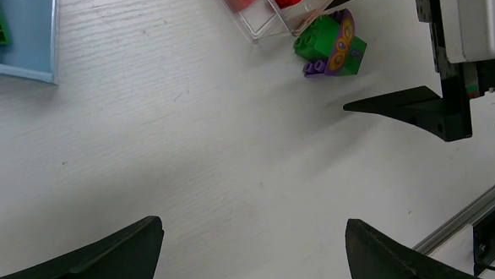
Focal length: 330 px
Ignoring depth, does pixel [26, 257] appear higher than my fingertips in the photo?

no

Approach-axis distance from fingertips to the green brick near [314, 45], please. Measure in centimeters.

20

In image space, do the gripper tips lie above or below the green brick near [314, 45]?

below

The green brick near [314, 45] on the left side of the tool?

no

